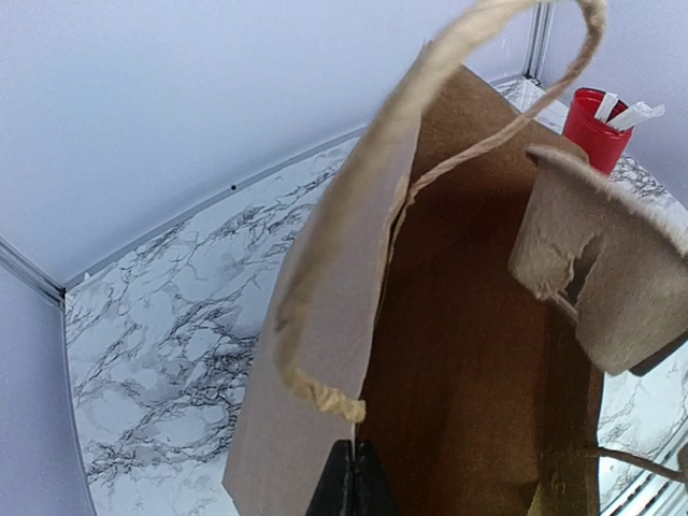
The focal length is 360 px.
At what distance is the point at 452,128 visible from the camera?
0.166 metres

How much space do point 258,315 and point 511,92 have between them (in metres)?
0.691

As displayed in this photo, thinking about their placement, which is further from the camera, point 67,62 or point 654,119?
point 654,119

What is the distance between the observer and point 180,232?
0.587 m

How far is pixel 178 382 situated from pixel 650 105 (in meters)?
0.965

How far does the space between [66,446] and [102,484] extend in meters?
0.131

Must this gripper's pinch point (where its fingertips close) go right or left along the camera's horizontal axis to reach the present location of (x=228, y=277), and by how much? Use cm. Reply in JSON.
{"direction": "left", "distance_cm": 18.4}

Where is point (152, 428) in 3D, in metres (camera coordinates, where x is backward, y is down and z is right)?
(-0.411, 0.224, -0.272)

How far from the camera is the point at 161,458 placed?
0.388 m

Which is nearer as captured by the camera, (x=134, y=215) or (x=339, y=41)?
(x=339, y=41)

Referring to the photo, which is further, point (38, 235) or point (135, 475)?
point (38, 235)

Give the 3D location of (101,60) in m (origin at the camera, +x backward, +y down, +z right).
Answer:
(-0.364, -0.281, -0.344)

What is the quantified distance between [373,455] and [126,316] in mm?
568

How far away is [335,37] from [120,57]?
33.5 centimetres

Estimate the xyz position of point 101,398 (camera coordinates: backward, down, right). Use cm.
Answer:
(-44.0, 20.4, -38.1)

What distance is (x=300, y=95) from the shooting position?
57.1cm

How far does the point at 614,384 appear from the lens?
36.2 cm

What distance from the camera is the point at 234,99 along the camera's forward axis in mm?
521

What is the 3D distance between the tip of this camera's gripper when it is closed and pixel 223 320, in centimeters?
43.3

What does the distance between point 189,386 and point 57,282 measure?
424mm

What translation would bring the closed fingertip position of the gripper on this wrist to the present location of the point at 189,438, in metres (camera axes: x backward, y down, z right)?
(-0.309, 0.171, -0.209)

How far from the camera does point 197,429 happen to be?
0.407 m

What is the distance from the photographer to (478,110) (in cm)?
15.9

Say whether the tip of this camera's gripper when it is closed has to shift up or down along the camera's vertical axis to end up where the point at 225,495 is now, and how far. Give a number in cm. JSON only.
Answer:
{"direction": "down", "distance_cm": 22.4}

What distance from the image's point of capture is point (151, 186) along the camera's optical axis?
558 mm
